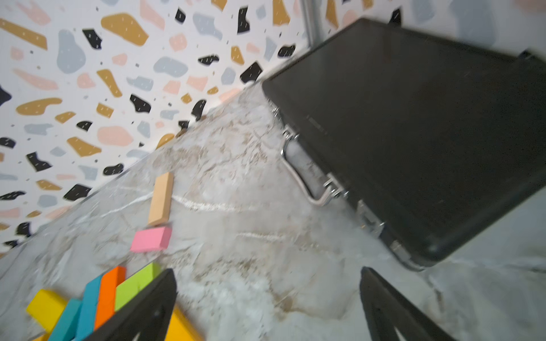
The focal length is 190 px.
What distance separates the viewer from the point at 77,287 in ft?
1.015

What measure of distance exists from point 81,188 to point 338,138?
589 mm

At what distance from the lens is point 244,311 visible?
8.27 inches

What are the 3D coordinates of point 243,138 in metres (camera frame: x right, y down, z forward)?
(-0.046, -0.052, 0.353)

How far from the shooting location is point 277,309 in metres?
0.200

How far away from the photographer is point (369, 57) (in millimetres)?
255

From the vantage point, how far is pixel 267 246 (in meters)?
0.237

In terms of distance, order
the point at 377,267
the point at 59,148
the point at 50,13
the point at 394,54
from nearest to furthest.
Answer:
the point at 377,267, the point at 394,54, the point at 50,13, the point at 59,148

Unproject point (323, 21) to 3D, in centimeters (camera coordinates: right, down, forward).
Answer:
(11.8, -30.0, 41.6)

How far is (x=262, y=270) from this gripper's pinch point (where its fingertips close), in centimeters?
14.4

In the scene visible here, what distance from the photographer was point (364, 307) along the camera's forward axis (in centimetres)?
9.2

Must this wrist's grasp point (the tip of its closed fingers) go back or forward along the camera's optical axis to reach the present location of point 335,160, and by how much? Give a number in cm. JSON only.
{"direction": "forward", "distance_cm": 10.1}

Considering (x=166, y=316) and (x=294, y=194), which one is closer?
(x=166, y=316)

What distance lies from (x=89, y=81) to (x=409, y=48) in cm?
51.7

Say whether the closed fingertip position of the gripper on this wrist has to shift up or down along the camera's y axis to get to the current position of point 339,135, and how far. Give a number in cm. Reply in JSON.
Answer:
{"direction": "up", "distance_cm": 8.4}

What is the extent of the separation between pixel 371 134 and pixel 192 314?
27.7 cm

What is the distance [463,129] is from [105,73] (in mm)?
523

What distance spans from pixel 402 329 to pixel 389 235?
0.110m

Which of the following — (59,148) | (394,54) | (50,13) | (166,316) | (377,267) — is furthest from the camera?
(59,148)

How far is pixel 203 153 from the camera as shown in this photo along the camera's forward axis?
373 millimetres

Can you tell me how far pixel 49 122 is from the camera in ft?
1.186

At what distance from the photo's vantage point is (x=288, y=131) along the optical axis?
0.280 metres

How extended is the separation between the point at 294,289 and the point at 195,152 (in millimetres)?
292

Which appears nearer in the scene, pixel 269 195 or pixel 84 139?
pixel 269 195

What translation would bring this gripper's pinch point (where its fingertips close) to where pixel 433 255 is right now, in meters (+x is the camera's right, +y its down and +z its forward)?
(0.115, 0.006, 0.039)

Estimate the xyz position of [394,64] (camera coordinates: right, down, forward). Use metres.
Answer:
(0.153, -0.119, 0.233)

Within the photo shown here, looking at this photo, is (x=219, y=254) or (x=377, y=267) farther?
(x=219, y=254)
